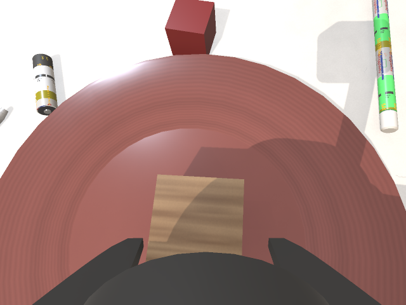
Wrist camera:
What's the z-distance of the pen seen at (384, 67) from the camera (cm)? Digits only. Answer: 18.7
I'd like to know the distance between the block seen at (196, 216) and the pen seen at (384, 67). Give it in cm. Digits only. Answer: 17.0
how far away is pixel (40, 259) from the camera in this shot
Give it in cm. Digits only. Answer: 16.6
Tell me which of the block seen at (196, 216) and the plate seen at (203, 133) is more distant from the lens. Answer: plate
